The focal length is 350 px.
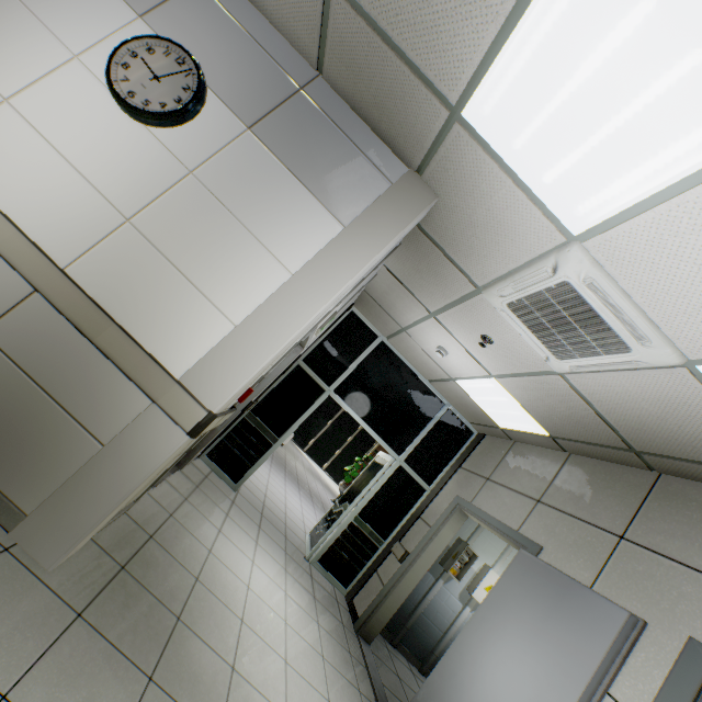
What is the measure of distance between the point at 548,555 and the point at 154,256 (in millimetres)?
4121

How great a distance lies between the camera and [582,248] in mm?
2023

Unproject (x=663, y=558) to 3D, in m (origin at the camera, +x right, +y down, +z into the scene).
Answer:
(2.30, 1.53, 2.58)

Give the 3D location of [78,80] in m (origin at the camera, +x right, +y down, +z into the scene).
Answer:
(-1.72, -1.70, 2.21)

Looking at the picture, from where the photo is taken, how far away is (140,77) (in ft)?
7.28

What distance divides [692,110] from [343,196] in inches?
69.2

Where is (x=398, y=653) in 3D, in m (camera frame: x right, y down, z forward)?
(0.70, 4.42, 5.13)

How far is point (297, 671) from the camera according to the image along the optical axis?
9.46 ft

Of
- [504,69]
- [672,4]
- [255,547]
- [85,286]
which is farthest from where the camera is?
[255,547]

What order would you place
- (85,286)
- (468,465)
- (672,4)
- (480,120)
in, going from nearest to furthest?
(672,4) < (480,120) < (85,286) < (468,465)

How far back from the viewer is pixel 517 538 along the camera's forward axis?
3.68 meters

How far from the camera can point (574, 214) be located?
1913 millimetres

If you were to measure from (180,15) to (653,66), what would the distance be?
2.80 m

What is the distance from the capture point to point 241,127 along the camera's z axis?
2371 mm

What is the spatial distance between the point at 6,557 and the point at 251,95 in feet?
9.99

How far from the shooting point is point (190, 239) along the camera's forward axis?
7.31 feet

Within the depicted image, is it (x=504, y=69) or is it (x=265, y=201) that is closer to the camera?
(x=504, y=69)

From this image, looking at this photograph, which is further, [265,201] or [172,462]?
[172,462]

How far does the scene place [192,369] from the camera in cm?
212

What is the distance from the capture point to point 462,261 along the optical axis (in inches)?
114

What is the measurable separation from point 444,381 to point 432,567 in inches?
114

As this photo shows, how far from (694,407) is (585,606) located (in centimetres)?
155
